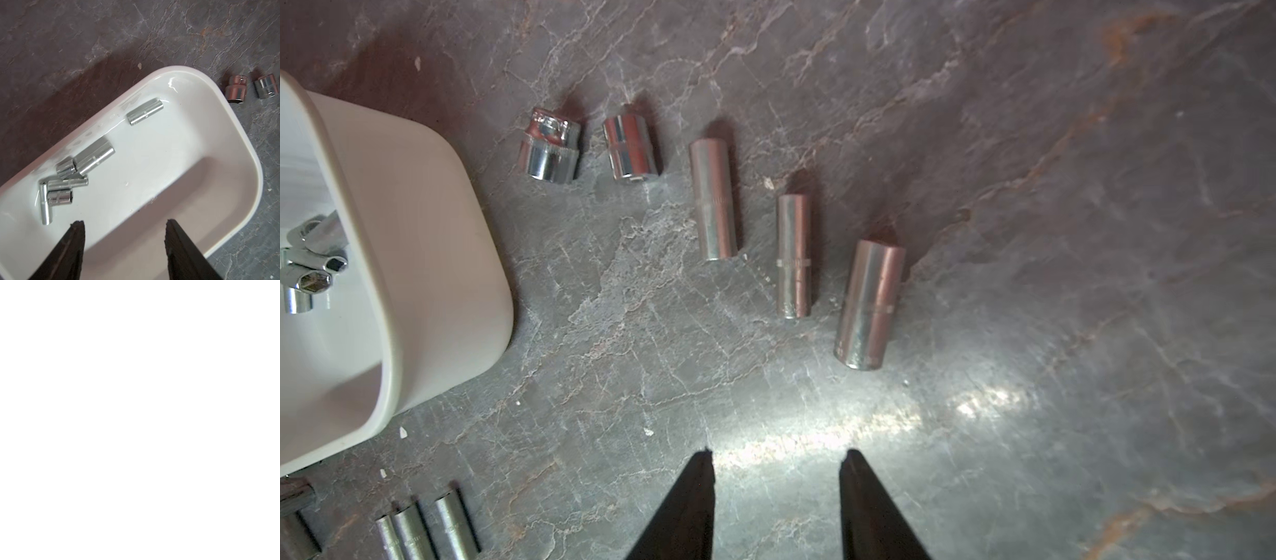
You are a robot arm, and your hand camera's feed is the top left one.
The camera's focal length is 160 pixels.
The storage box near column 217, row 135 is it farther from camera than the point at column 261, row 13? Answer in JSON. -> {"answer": false}
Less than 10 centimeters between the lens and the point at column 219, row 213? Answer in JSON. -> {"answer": false}
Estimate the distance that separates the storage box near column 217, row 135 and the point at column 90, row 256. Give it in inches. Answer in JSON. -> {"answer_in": 8.3}
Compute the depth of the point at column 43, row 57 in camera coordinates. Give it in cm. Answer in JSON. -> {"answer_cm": 17.8}
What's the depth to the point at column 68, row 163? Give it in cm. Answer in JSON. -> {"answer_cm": 18.0}
